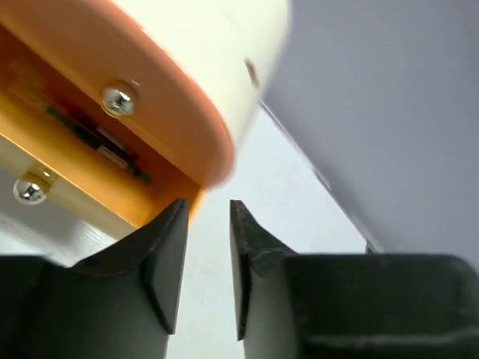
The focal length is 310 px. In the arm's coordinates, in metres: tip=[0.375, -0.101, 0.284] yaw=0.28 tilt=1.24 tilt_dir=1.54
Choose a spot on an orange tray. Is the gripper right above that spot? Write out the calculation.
Orange tray: at (173, 106)
Where the gripper would land: (52, 227)
Error right in the image ≈ 0.003 m
Error up in the image ≈ 0.067 m
Image right, in the arm's axes = (cos(yaw), sin(yaw)) = (cos(0.28), sin(0.28)) = (0.961, 0.276)
Image up, in the arm's axes = (-sin(yaw), cos(yaw)) = (-0.276, 0.961)
Move = error right * image right + error up * image up = 0.003 * (0.961, 0.276) + 0.067 * (-0.276, 0.961) = (-0.016, 0.065) m
New position = tip + move = (0.375, -0.101) + (-0.016, 0.065) = (0.359, -0.036) m
Distance to move = sqrt((-0.016)^2 + 0.065^2) = 0.067 m
Lined up (within 0.02 m)? 0.067 >= 0.02, so no
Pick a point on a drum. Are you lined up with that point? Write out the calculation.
Drum: at (208, 25)
Where the gripper would land: (52, 227)
Error right in the image ≈ 0.010 m
Error up in the image ≈ 0.115 m
Image right, in the arm's axes = (cos(yaw), sin(yaw)) = (cos(0.28), sin(0.28)) = (0.961, 0.276)
Image up, in the arm's axes = (-sin(yaw), cos(yaw)) = (-0.276, 0.961)
Move = error right * image right + error up * image up = 0.010 * (0.961, 0.276) + 0.115 * (-0.276, 0.961) = (-0.022, 0.113) m
New position = tip + move = (0.375, -0.101) + (-0.022, 0.113) = (0.353, 0.012) m
Distance to move = sqrt((-0.022)^2 + 0.113^2) = 0.115 m
Lined up (within 0.02 m)? 0.115 >= 0.02, so no
